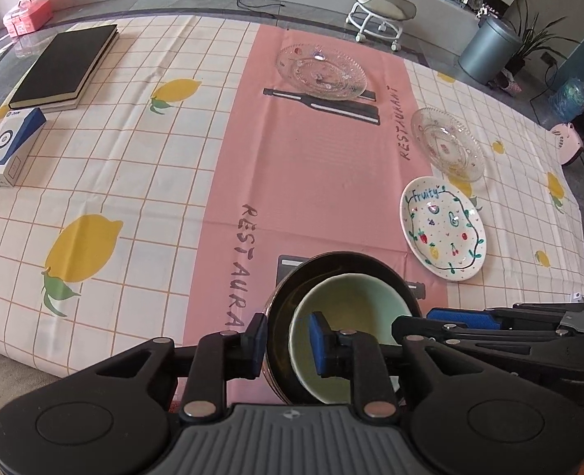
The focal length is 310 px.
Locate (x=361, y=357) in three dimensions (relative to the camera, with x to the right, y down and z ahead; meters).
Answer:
(0.020, 0.035, 0.084)

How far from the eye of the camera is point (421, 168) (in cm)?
41.0

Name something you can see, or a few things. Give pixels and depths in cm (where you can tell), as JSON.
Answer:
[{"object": "black book", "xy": [65, 66], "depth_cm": 33.6}, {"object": "dark bowl", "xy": [331, 266], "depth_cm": 21.6}, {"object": "pale green bowl", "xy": [351, 322]}, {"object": "grey bin", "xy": [489, 50], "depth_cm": 119.3}, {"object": "pink box", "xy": [28, 13]}, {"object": "stool", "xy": [382, 13], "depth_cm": 108.6}]

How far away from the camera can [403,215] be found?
35.3 centimetres

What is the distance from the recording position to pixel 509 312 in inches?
5.83

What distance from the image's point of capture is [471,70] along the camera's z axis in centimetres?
136.0

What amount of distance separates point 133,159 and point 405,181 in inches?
13.77

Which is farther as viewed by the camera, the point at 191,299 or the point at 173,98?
the point at 173,98

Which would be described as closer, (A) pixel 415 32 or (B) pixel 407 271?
(B) pixel 407 271

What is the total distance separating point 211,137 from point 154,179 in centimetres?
8.9

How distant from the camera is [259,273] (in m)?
0.305

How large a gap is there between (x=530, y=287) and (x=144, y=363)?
522mm

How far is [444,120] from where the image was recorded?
1.512 feet

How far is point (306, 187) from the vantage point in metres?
0.355

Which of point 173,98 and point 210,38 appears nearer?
point 173,98

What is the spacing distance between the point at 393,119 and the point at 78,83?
486mm

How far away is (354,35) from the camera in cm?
125.3

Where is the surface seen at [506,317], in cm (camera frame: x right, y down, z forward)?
(13.0, 4.8, 14.8)
